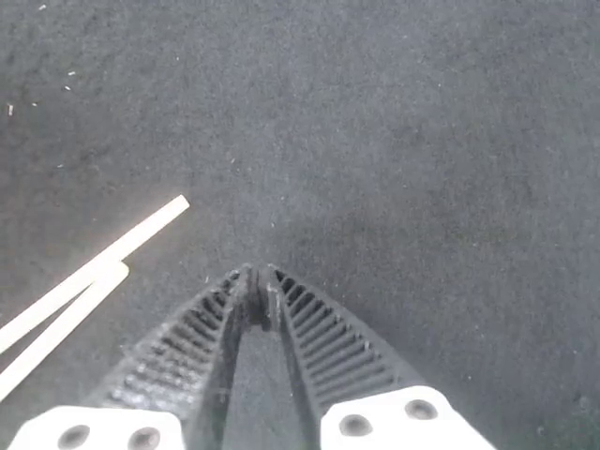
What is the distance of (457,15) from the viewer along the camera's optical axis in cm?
15.9

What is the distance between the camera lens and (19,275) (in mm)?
149

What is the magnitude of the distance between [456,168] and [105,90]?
13.0 centimetres

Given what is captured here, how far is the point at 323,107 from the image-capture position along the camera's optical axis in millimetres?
155

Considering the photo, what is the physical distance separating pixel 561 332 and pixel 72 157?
181 millimetres

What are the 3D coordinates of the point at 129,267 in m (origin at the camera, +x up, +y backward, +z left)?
(-0.017, -0.149, 0.057)

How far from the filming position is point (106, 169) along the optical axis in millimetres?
154

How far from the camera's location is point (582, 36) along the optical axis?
0.16 meters

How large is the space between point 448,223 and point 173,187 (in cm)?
9.8

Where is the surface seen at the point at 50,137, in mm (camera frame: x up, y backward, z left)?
(30, -156, 89)

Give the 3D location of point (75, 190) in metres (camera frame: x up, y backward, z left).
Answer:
(0.010, -0.153, 0.078)

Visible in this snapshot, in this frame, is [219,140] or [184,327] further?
[219,140]

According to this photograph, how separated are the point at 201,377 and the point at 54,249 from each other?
0.306 ft

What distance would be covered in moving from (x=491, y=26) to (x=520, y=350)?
0.12m

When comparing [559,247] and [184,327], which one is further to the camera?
[559,247]

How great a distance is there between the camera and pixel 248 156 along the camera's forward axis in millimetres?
153

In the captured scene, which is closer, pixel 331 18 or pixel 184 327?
pixel 184 327

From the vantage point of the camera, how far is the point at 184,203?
0.15 meters

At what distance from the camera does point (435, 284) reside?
0.15 metres

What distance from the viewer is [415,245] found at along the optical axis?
0.15 metres

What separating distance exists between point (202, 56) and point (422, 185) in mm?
93
